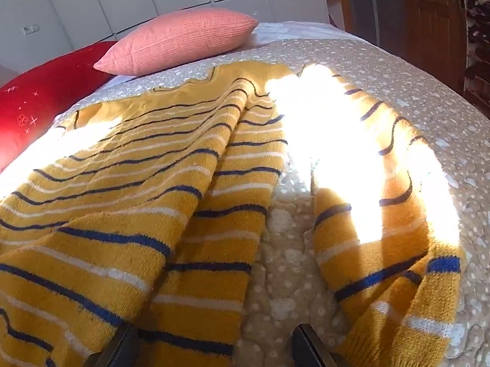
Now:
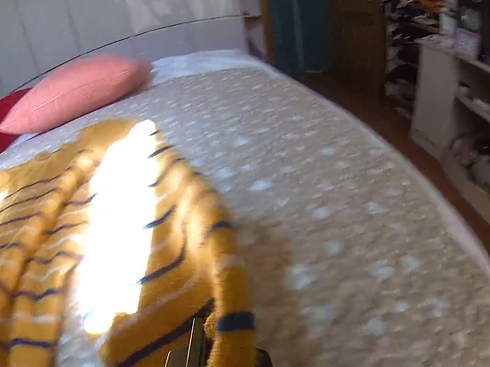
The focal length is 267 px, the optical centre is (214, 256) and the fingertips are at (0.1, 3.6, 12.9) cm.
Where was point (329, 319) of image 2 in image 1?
out of view
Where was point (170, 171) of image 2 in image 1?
[376, 110]
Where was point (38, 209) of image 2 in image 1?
[218, 121]
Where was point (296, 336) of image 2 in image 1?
out of view
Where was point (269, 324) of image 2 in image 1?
[487, 252]
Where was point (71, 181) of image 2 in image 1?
[244, 101]
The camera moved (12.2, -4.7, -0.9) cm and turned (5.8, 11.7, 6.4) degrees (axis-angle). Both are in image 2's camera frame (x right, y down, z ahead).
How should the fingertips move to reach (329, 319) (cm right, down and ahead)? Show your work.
Match in image 1: out of view, so can't triangulate
Estimated depth ≈ 14.0 cm
Right of the camera ≈ 6.6 cm
Down from the camera ≈ 3.6 cm
From the fingertips = (right, down, depth) − fingertips = (6.6, 3.6, 14.0) − (0.1, 3.6, 12.9) = (6.5, 0.0, 1.1) cm
If I closed now, would that point be between the fingertips? no
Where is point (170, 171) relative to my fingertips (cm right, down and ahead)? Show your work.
Match in image 1: (376, 110)
Lens distortion: too large to triangulate
Estimated depth ≈ 20.4 cm
Right of the camera ≈ -3.5 cm
Down from the camera ≈ -6.8 cm
From the fingertips = (right, down, depth) − fingertips = (-3.5, -6.8, 20.4) − (0.1, 3.6, 12.9) = (-3.6, -10.4, 7.5) cm
If I closed now, would that point be between the fingertips? no
